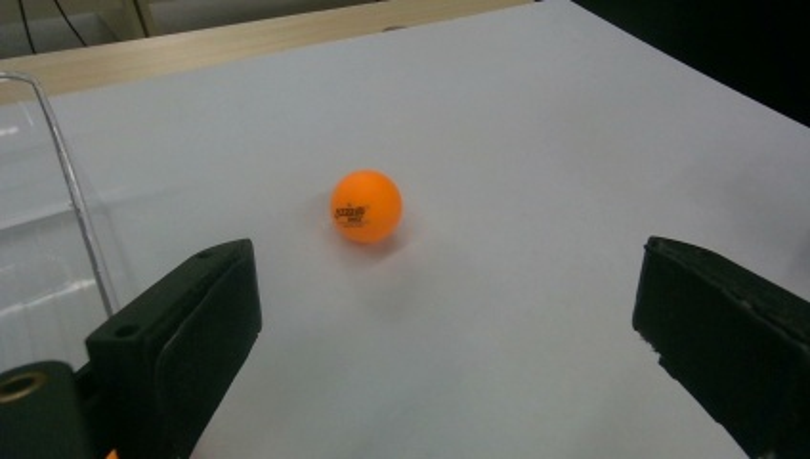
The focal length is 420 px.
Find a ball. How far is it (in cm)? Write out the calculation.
Location: (367, 205)
Endpoints: (366, 171), (366, 243)
Span in the image = 243 − 171 = 72 px
Physical span ≈ 3.9 cm
Depth = focal length × physical span ÷ span in the image = 420 × 3.9 ÷ 72 = 22.8 cm
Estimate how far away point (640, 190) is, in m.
0.311
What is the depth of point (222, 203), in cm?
24.4
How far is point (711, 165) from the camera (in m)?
0.345
